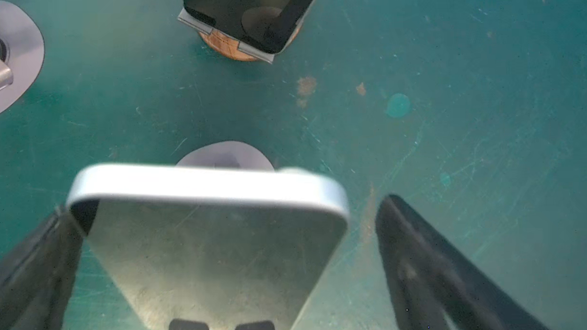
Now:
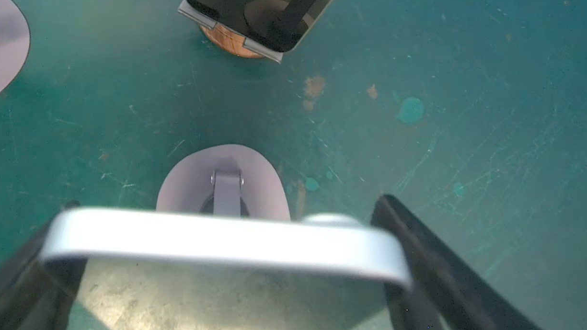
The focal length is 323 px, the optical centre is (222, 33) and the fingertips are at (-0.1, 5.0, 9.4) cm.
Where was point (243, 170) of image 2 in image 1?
[241, 164]
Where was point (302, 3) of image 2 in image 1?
[294, 8]
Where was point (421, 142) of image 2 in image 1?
[409, 135]
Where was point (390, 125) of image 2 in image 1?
[379, 120]
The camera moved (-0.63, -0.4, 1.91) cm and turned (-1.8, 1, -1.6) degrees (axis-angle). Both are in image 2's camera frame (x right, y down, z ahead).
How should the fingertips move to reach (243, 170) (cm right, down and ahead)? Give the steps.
Match in image 1: (241, 164)
Lens distortion: small
Corrected for the turn = (241, 164) rotated by (1.8, -1, 1.6) degrees = (232, 153)
Shift in y = 153 − 170 = -17 px
Pixels from centre = 153 − 33 = 120 px
Depth = (focal length × move down − pixels from centre × move ahead) ÷ shift = (323 × (-0.4) − 120 × 1.91) ÷ (-17) = (-129.2 − 229.2) ÷ (-17) = -358.4 ÷ (-17) = 21.1 cm
Right of the camera ≈ 1.3 cm
Down from the camera ≈ 8.4 cm
Offset = (right, down, depth) − fingertips = (1.3, 8.4, 21.1) − (-0.1, 5.0, 9.4) = (1.4, 3.4, 11.7) cm
If I closed now, would that point be between the fingertips? no
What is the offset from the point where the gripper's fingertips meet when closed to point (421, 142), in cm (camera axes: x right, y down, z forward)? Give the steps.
Match in image 1: (409, 135)
Lens distortion: small
Corrected for the turn = (409, 135) rotated by (1.8, -1, 1.6) degrees = (397, 128)
Shift in x = 397 − 421 = -24 px
Pixels from centre = 397 − 222 = 175 px
Depth = (focal length × move right − pixels from centre × move ahead) ÷ shift = (323 × (-0.63) − 175 × 1.91) ÷ (-24) = (-203.49 − 334.25) ÷ (-24) = -537.74 ÷ (-24) = 22.4 cm
Right of the camera ≈ 13.8 cm
Down from the camera ≈ 7.1 cm
Offset = (right, down, depth) − fingertips = (13.8, 7.1, 22.4) − (-0.1, 5.0, 9.4) = (13.9, 2.1, 13.0) cm
If I closed now, would that point be between the fingertips? no
